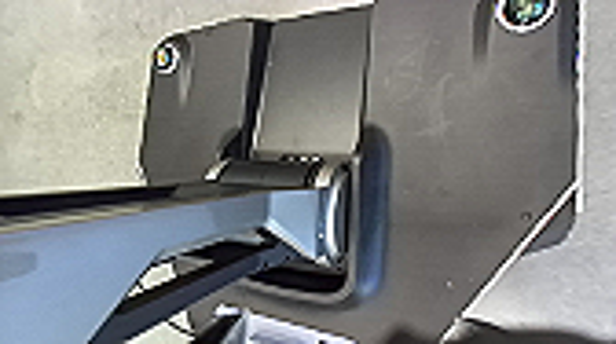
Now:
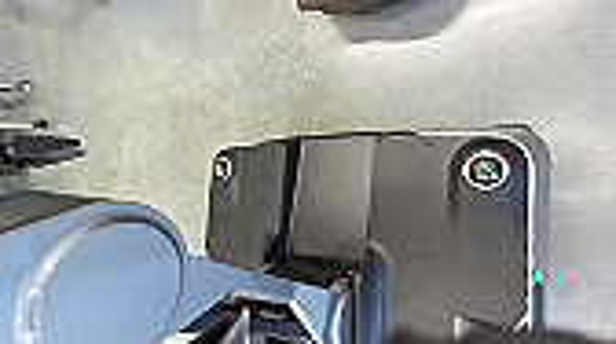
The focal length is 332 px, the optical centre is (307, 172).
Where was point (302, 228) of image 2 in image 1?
[272, 125]
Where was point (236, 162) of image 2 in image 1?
[185, 50]
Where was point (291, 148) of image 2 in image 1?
[260, 26]
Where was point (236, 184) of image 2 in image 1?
[184, 77]
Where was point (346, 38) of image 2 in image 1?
out of view
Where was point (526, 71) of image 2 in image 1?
out of view
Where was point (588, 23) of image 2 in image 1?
out of view
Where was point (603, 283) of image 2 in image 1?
[604, 190]
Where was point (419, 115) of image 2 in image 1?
hidden
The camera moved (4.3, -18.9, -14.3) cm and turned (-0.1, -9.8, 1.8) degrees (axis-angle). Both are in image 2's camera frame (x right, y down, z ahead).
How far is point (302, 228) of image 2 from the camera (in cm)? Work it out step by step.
Match in image 1: (272, 125)
Lens distortion: small
Without the rotation = (272, 125) rotated by (0.1, 9.8, -1.8) degrees = (327, 125)
Parallax in y = 125 − 228 = -103 px
Pixels from centre = 125 − 172 = -47 px
Depth = (focal length × move down − pixels from centre × move ahead) ÷ parallax = (332 × (-18.9) − (-47) × (-14.3)) ÷ (-103) = (-6274.8 − 672.1) ÷ (-103) = -6946.9 ÷ (-103) = 67.4 cm
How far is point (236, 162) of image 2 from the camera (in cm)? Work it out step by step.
Match in image 1: (185, 50)
Lens distortion: small
Without the rotation = (185, 50) rotated by (0.1, 9.8, -1.8) degrees = (243, 58)
Parallax in y = 58 − 162 = -104 px
Pixels from centre = 58 − 172 = -114 px
Depth = (focal length × move down − pixels from centre × move ahead) ÷ parallax = (332 × (-18.9) − (-114) × (-14.3)) ÷ (-104) = (-6274.8 − 1630.2) ÷ (-104) = -7905 ÷ (-104) = 76.0 cm
